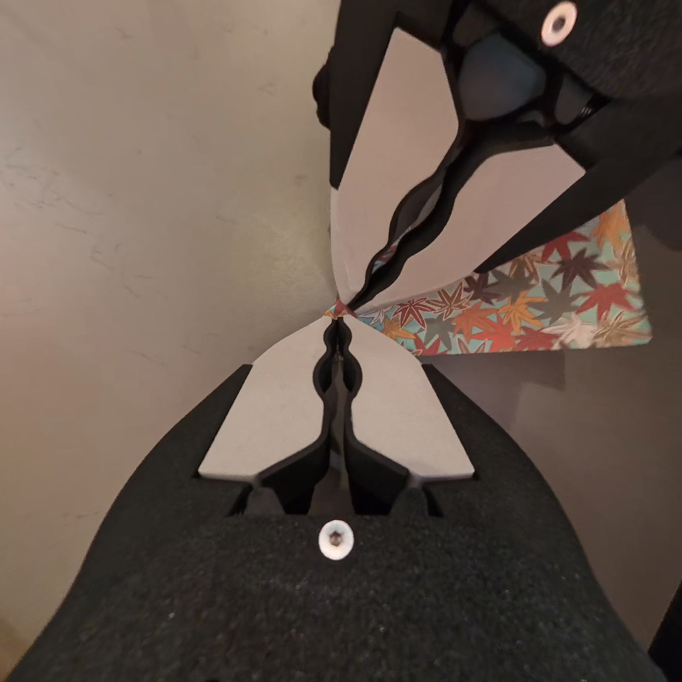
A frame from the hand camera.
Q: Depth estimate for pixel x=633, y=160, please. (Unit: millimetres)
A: About 75 mm
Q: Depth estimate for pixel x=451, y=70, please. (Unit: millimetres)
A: About 72 mm
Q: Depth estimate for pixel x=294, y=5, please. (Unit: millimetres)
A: About 165 mm
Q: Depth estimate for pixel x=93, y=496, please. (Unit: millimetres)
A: About 130 mm
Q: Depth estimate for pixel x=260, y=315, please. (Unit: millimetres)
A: About 144 mm
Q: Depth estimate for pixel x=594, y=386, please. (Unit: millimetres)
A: About 152 mm
